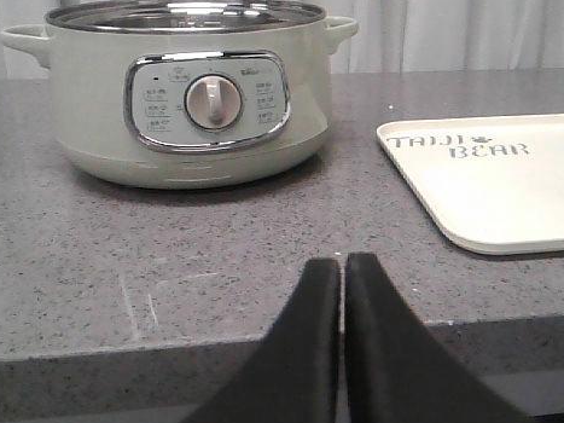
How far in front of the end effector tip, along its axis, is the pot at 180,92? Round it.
0.31 metres
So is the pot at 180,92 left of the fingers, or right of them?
left
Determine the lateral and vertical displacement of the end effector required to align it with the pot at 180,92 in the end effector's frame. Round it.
0.11 metres to the left, then 0.05 metres down
